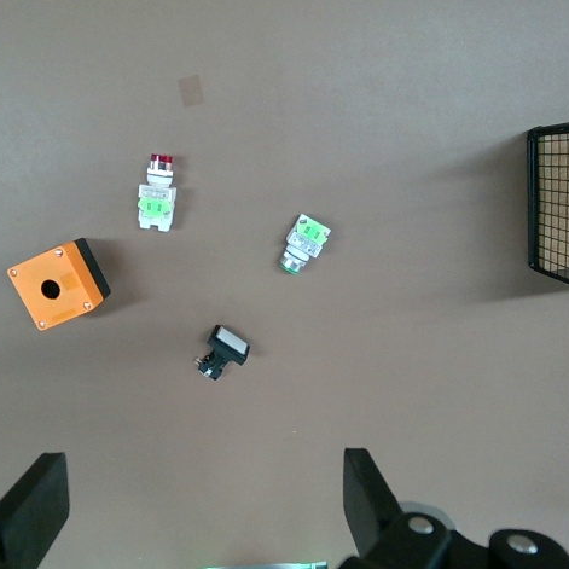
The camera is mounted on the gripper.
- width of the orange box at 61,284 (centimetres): 9
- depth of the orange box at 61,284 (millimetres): 505
